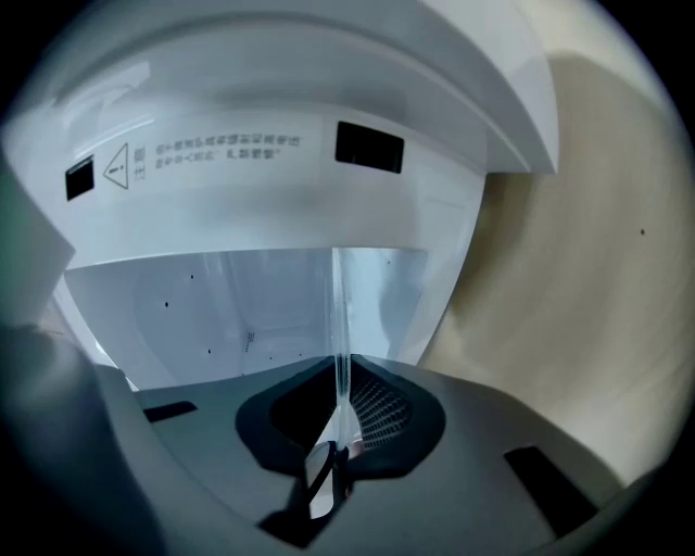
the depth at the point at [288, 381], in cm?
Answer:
The point at [288, 381] is at a depth of 7 cm.
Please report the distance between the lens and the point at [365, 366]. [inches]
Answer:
The point at [365, 366] lies at roughly 4 in from the camera.
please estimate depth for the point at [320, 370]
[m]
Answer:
The distance from the camera to the point at [320, 370] is 0.09 m.
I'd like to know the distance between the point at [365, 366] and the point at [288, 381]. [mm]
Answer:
The real-world distance between the point at [365, 366] and the point at [288, 381] is approximately 45 mm.
